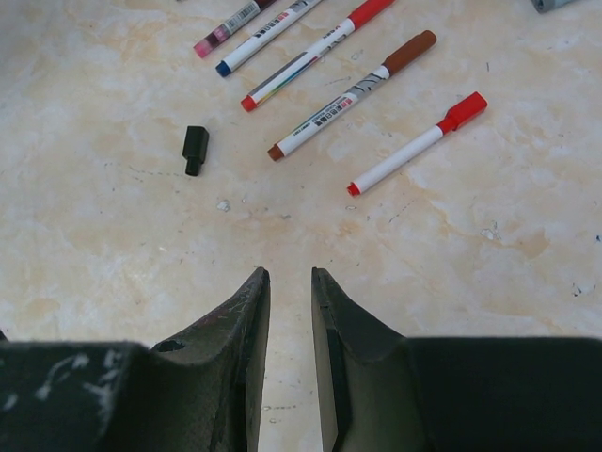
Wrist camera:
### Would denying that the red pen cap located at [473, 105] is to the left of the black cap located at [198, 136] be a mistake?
No

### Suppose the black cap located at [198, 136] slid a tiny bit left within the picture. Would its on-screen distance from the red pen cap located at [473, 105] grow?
Yes

